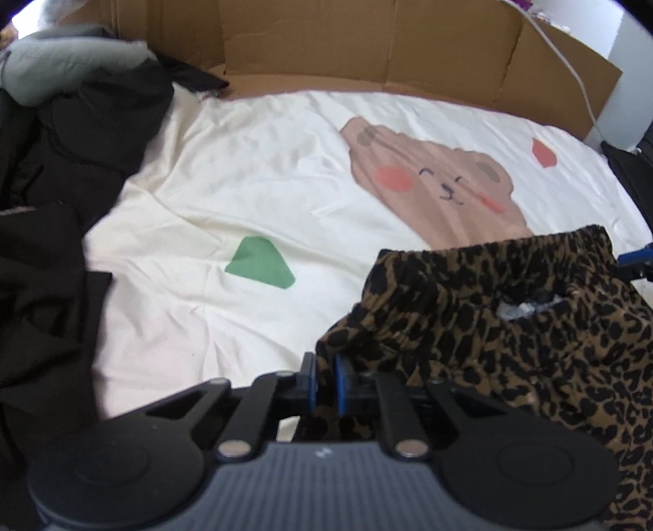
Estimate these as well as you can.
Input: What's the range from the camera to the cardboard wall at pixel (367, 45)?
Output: Approximately 0.375 m.
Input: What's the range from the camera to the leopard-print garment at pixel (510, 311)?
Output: Approximately 0.205 m.
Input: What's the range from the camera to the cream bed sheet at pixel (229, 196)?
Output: Approximately 0.246 m.
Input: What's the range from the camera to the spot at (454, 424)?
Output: Approximately 0.064 m.
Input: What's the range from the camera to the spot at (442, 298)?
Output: Approximately 0.167 m.
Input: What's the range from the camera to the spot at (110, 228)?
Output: Approximately 0.214 m.
